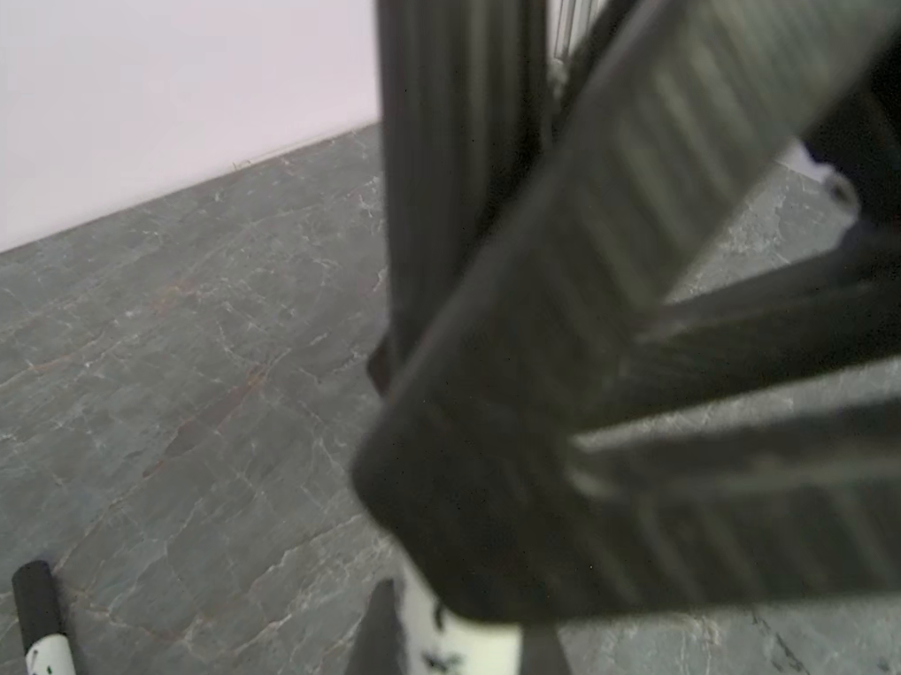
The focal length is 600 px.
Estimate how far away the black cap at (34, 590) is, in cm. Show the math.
Physical span ≈ 3.0 cm
Edges: (28, 563), (44, 637)
Span in the image = √((44 - 28)² + (637 - 563)²) = 76 px
Depth = focal length × physical span / span in the image = 600 × 3.0 / 76 = 23.7 cm
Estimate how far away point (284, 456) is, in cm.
29.9
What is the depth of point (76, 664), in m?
0.231
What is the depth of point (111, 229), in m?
0.431
